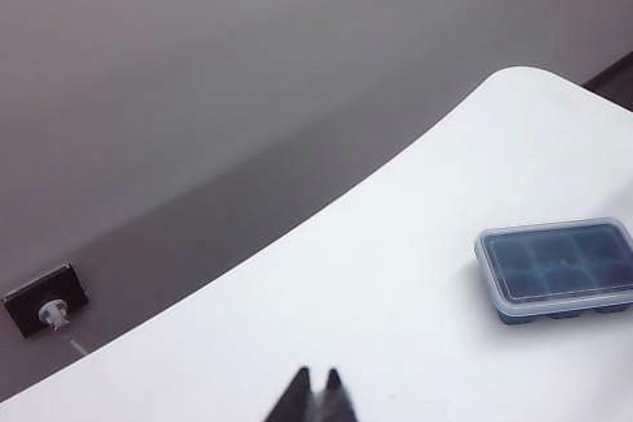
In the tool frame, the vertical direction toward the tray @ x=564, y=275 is down.
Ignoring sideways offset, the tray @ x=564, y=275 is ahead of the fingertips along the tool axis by 24.9 cm.
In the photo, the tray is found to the right of the gripper.
